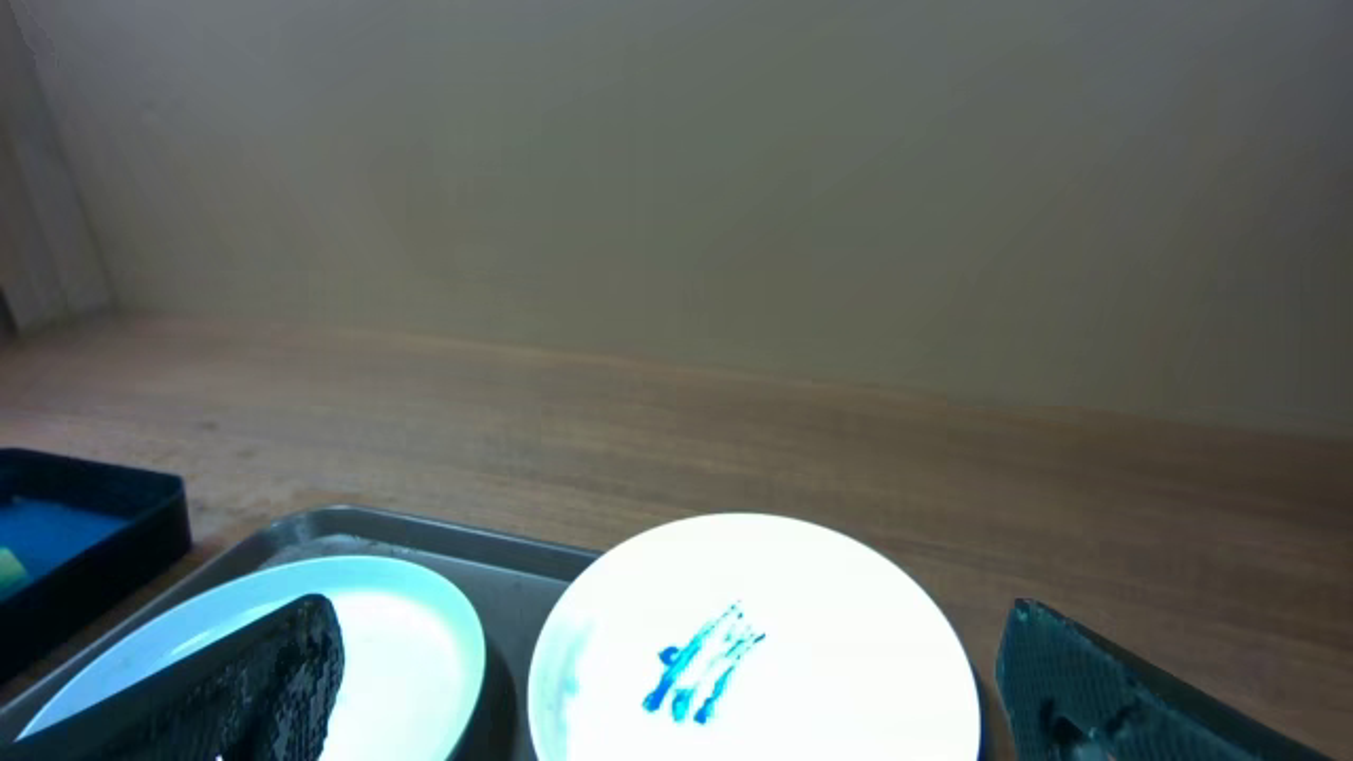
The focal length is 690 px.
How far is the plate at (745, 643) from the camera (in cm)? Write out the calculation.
Actual size ≈ 18.4 cm
Edges: (542, 637), (956, 637)
Apparent size = 956 - 542 = 414 px
Depth = focal length * actual size / apparent size = 690 * 18.4 / 414 = 30.7 cm
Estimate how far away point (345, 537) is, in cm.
42.3
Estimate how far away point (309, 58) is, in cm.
67.2
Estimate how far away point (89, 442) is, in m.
0.549
